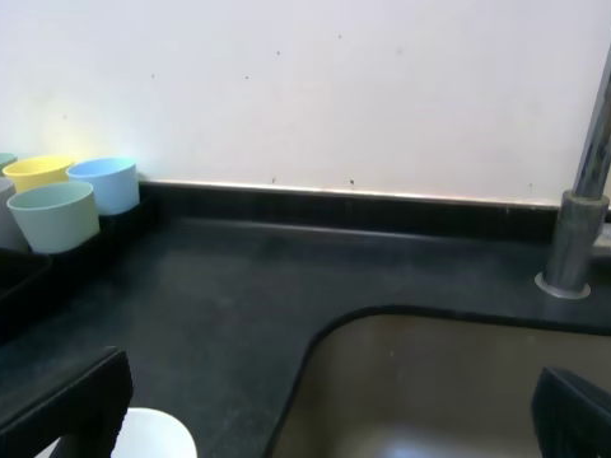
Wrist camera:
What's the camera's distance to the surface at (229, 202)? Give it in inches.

21.6

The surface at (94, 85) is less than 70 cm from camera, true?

Yes

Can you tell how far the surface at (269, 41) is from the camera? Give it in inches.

18.6

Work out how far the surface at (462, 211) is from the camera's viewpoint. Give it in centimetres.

46.9

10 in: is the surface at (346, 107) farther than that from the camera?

Yes

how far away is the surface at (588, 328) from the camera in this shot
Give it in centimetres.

32.8

